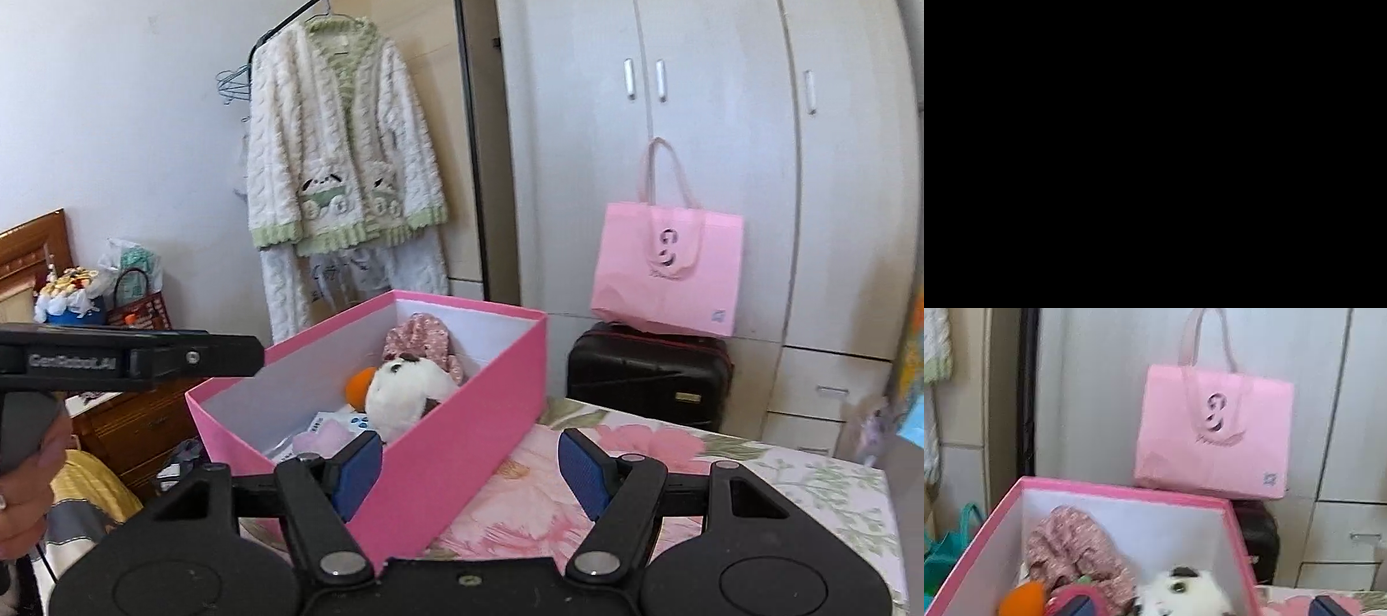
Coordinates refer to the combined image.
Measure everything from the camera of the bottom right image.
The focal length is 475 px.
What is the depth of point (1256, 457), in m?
0.97
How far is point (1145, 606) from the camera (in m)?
0.30
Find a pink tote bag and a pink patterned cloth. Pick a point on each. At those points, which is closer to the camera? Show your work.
Pink tote bag: pixel (1215, 436), depth ~ 96.7 cm
Pink patterned cloth: pixel (1078, 553), depth ~ 41.9 cm
Comparison: 41.9 < 96.7
Closer: pink patterned cloth
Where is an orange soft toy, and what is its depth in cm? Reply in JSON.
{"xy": [1022, 601], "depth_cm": 36.4}
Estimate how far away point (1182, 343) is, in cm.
100.1
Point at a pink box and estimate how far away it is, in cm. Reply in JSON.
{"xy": [1243, 575], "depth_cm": 34.6}
